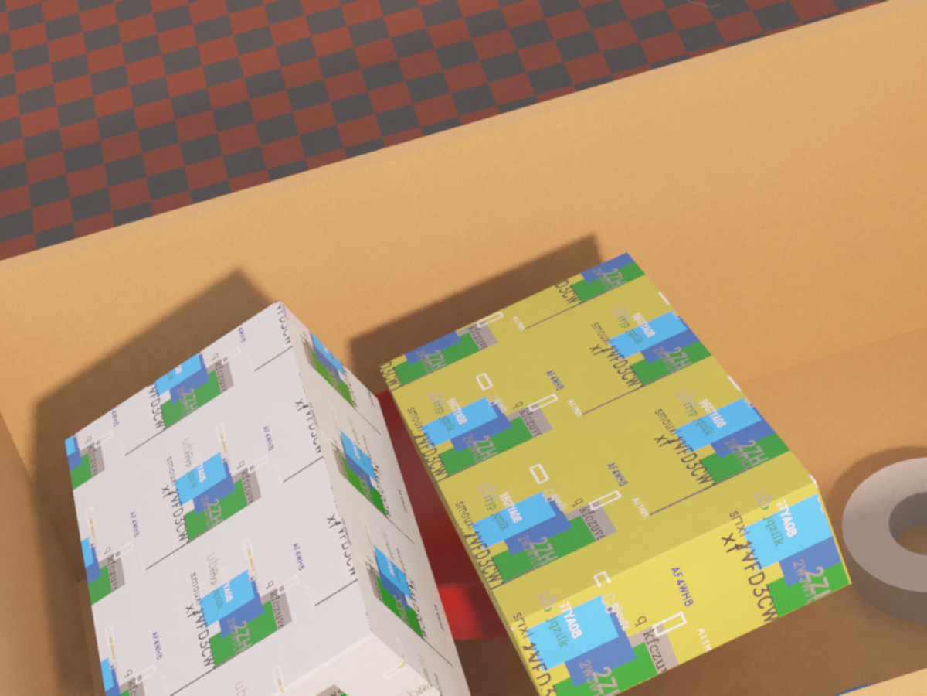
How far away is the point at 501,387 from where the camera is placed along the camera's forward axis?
78.9 centimetres

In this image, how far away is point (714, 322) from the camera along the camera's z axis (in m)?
0.946

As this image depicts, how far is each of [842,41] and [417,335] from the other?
199 mm

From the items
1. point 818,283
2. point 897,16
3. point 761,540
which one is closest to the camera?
point 761,540

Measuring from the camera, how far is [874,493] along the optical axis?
89.3 cm

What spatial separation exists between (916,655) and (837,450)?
108 millimetres

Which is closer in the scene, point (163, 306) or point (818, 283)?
point (163, 306)

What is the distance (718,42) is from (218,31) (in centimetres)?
26.8

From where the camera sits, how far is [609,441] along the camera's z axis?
2.415ft

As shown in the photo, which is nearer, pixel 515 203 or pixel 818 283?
pixel 515 203

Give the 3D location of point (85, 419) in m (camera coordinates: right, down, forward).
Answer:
(-0.147, 0.028, 0.899)

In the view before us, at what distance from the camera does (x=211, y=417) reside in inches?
29.95

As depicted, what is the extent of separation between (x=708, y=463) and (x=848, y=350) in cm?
28.6

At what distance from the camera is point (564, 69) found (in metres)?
1.149

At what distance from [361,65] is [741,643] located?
427 millimetres

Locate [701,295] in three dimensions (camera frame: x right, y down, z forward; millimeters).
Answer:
(96, -21, 935)

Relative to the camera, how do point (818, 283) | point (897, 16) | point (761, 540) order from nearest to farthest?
point (761, 540) → point (897, 16) → point (818, 283)

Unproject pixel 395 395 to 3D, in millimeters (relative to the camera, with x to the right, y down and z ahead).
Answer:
(-24, 17, 811)

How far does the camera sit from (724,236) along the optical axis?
91.6 centimetres

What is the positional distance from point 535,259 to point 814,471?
14.4 cm

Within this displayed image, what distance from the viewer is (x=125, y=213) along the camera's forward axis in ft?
3.702

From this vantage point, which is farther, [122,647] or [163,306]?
[163,306]

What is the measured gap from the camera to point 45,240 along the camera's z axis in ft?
3.687
